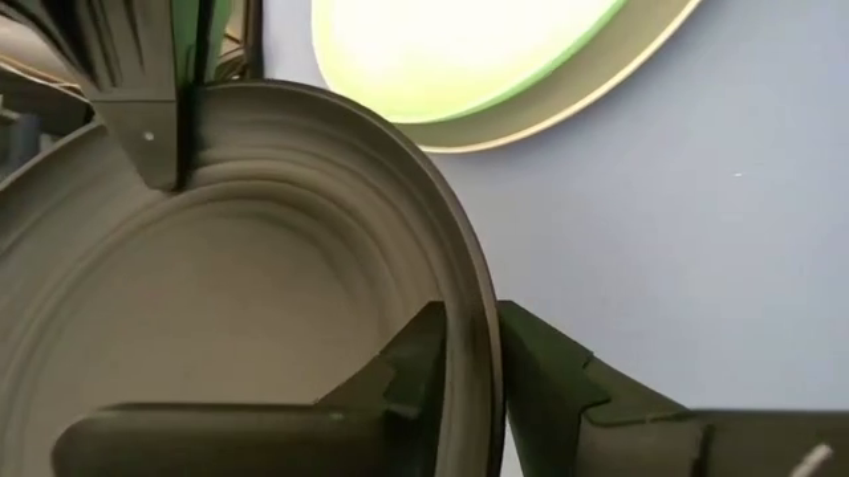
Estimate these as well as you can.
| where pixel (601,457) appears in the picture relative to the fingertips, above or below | below |
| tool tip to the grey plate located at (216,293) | 3 inches |
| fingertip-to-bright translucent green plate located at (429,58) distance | 8 inches |
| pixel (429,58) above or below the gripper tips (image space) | above |
